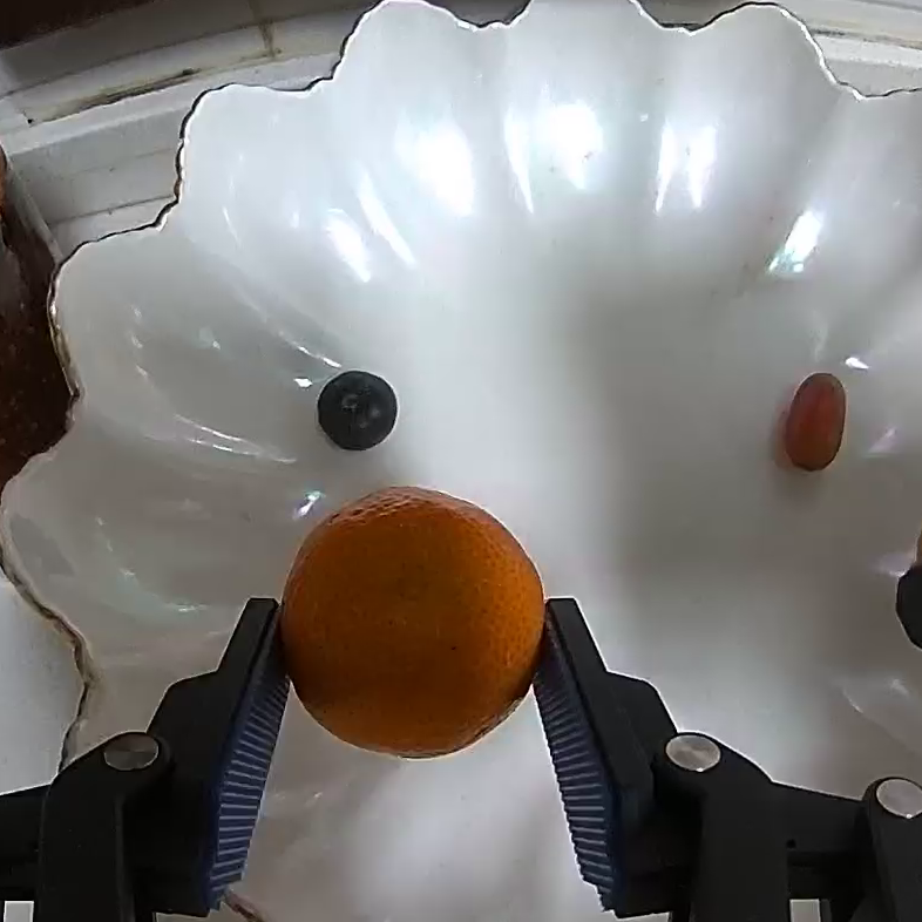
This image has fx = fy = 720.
How broad is the blueberry?
(A) 2.2 centimeters
(B) 1.2 centimeters
(A)

The small reddish oval fruit or the white scalloped bowl: which one is nearer the camera?
(A) the white scalloped bowl
(B) the small reddish oval fruit
(B)

